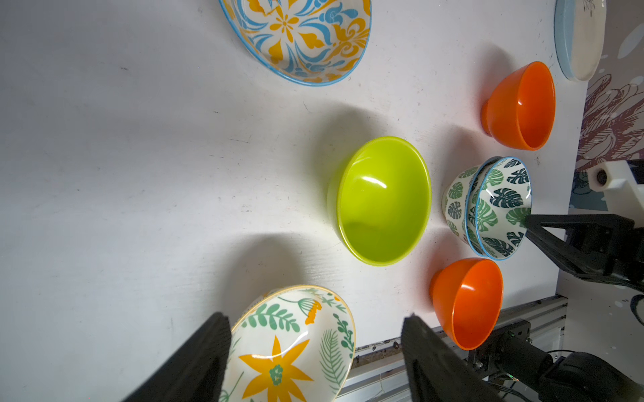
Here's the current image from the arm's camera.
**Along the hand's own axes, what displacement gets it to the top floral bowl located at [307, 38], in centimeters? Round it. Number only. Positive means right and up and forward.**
-1, 12, 19

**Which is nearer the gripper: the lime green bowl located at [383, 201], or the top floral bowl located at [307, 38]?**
lime green bowl

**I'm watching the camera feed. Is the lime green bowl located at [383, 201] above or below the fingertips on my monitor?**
above

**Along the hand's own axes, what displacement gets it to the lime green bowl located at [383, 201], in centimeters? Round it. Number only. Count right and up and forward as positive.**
7, -3, 16

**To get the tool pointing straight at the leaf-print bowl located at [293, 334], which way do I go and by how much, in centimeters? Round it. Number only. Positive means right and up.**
-3, -14

